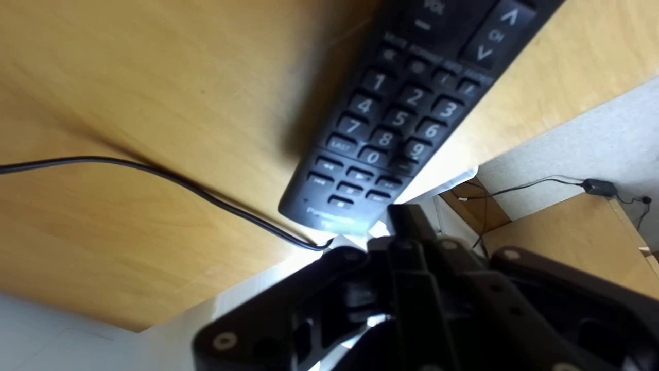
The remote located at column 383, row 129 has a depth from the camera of 0.144 m.
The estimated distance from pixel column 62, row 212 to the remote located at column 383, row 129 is 0.193 m.
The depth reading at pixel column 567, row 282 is 0.105 m.
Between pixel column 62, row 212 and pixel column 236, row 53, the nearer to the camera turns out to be pixel column 236, row 53.
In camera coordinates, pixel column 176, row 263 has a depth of 0.258 m.
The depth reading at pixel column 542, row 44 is 0.145 m.
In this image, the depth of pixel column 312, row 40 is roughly 0.143 m.
